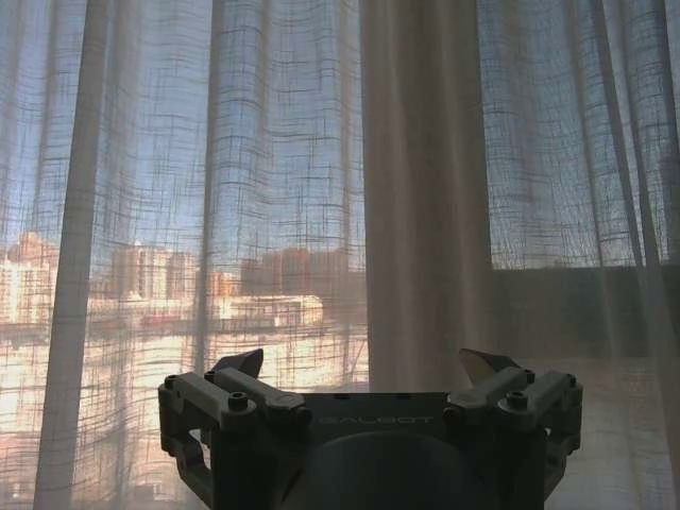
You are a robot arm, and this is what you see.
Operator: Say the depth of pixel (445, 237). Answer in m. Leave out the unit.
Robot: 0.62
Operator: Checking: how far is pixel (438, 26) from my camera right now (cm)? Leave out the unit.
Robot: 67
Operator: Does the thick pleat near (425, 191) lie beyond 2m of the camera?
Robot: No
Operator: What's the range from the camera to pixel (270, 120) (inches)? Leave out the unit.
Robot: 26
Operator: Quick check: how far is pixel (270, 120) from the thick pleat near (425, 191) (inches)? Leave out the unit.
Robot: 11
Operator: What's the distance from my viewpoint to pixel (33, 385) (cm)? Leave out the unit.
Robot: 60
